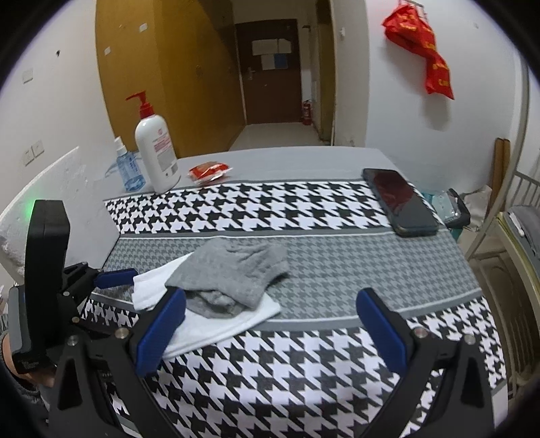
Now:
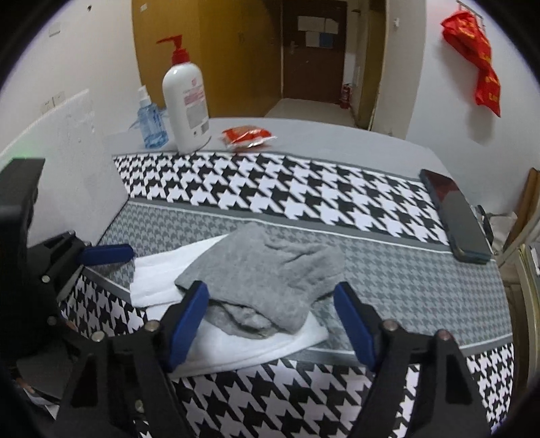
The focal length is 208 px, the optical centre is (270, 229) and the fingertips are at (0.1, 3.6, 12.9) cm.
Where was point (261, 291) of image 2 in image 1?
[224, 279]
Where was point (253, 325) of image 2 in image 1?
[221, 303]
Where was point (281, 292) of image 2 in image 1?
[240, 280]
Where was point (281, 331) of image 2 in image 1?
[245, 309]
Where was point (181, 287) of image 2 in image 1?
[169, 286]
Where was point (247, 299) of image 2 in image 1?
[215, 285]
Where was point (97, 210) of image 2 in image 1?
[97, 246]
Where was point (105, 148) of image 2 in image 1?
[95, 195]
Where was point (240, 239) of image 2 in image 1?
[207, 249]
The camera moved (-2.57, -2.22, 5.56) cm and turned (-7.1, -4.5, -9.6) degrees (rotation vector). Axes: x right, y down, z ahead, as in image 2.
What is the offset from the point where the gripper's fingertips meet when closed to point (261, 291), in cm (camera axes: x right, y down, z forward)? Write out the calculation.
Match in image 1: (224, 279)
Lens distortion: small
With the camera's turn undone = (224, 279) rotated by (7.1, 4.5, 9.6) degrees = (236, 245)
Shift in y = 245 - 291 = -46 px
Pixels from centre = 245 - 229 = 16 px
Depth = (focal length · move down - pixels from centre · move ahead) / shift = (208 · (-2.22) - 16 · 5.56) / (-46) = (-461.76 - 88.96) / (-46) = -550.72 / (-46) = 12.0 cm
Right of the camera = (x - centre x) · depth / focal length = (261 - 270) · 12.0 / 208 = -0.5 cm
Down from the camera = (y - centre y) · depth / focal length = (291 - 229) · 12.0 / 208 = 3.6 cm
From the fingertips = (right, down, depth) - fingertips = (-0.5, 3.6, 12.0) - (0.1, 3.6, 12.9) = (-0.6, 0.0, -0.9) cm
If I closed now, would that point be between the fingertips? yes
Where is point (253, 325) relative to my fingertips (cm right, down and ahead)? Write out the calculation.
Match in image 1: (221, 303)
Lens distortion: small
With the camera's turn undone = (221, 303) rotated by (7.1, 4.5, 9.6) degrees = (230, 267)
Shift in y = 267 - 325 = -58 px
Pixels from centre = 267 - 229 = 38 px
Depth = (focal length · move down - pixels from centre · move ahead) / shift = (208 · (-2.22) - 38 · 5.56) / (-58) = (-461.76 - 211.28) / (-58) = -673.04 / (-58) = 11.6 cm
Right of the camera ≈ -1.0 cm
Down from the camera ≈ 5.8 cm
From the fingertips = (right, down, depth) - fingertips = (-1.0, 5.8, 11.6) - (0.1, 3.6, 12.9) = (-1.1, 2.2, -1.3) cm
If I closed now, would that point be between the fingertips? maybe
